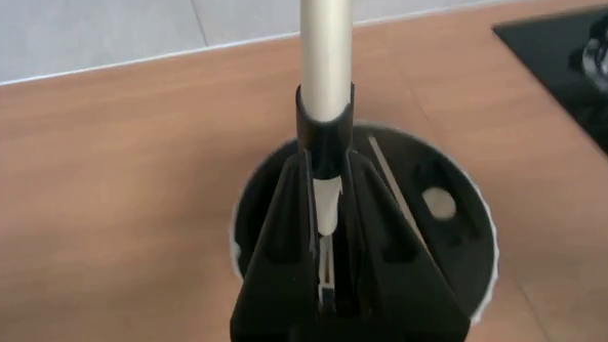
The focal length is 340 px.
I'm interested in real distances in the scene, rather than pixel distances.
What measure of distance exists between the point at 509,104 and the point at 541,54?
113 millimetres

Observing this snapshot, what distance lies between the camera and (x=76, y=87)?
57.1 cm

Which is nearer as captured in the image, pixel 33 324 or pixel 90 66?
pixel 33 324

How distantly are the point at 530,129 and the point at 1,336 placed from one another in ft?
2.226

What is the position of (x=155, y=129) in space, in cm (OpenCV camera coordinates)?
(-22.8, -6.4, 50.9)

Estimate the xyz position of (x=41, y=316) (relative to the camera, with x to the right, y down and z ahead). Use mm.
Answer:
(-280, 156, 345)

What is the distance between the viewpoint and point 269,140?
1.623ft

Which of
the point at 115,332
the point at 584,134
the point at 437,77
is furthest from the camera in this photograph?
the point at 437,77

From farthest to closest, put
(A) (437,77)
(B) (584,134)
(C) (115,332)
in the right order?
(A) (437,77)
(B) (584,134)
(C) (115,332)

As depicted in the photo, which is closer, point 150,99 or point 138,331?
point 138,331

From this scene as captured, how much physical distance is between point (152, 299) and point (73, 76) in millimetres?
461

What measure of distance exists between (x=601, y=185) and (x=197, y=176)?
527 millimetres

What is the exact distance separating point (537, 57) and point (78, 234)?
2.291 ft

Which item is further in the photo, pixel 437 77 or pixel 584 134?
pixel 437 77

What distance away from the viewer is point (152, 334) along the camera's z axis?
1.102 feet

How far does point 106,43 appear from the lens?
596mm

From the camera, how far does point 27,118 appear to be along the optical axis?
526mm

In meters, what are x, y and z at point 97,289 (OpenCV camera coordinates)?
(-0.230, 0.132, 0.363)

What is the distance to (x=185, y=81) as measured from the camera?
22.87 inches

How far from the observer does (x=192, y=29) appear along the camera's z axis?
607 millimetres

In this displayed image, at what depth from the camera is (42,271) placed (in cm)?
37.5

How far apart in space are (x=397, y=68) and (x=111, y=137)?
1.532 feet

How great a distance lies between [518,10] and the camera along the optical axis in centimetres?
62.8
